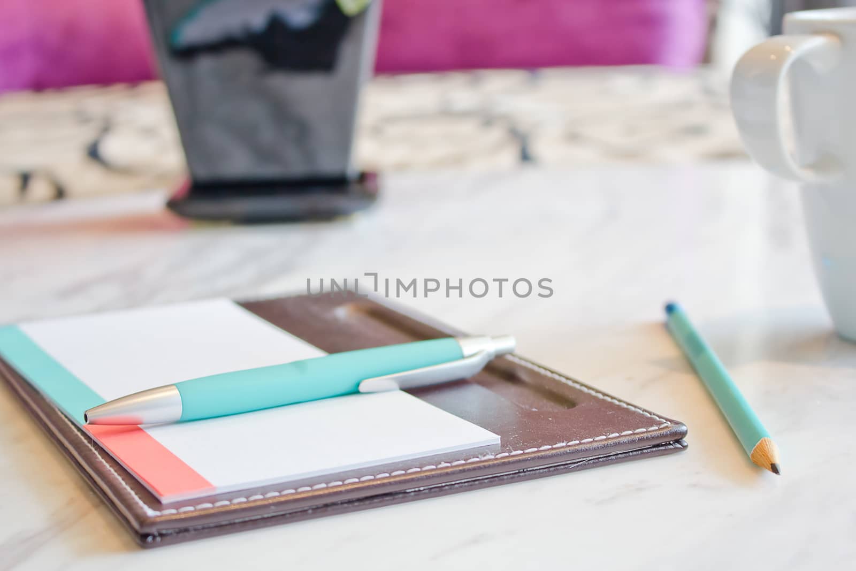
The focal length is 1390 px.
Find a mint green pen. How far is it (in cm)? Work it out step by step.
Pixel: (306, 380)
Edges: (86, 418), (511, 346)
Span in the image = √((511 - 86)² + (418 - 346)²) = 431 px
True span ≈ 14.3 cm
Distance = focal length × true span / span in the image = 1390 × 14.3 / 431 = 46.1 cm
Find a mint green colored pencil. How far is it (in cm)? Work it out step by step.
Pixel: (723, 390)
Edges: (666, 305), (777, 472)
Span in the image = √((777 - 666)² + (472 - 305)²) = 201 px
True span ≈ 6.9 cm
Distance = focal length × true span / span in the image = 1390 × 6.9 / 201 = 47.7 cm
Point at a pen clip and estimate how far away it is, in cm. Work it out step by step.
Pixel: (427, 375)
Edges: (359, 389), (490, 358)
Span in the image = √((490 - 359)² + (389 - 358)²) = 135 px
True span ≈ 4.6 cm
Distance = focal length × true span / span in the image = 1390 × 4.6 / 135 = 47.4 cm
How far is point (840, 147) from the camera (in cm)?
50.5
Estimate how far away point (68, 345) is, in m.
0.515
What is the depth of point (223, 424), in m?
0.443
